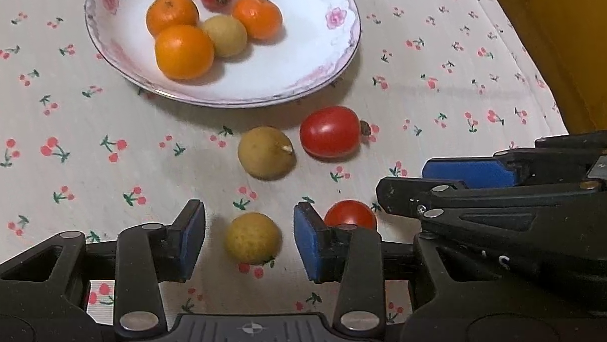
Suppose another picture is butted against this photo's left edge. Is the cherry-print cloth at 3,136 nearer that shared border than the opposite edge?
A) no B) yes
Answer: B
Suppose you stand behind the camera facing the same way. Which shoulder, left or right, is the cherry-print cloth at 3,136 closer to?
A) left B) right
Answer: A
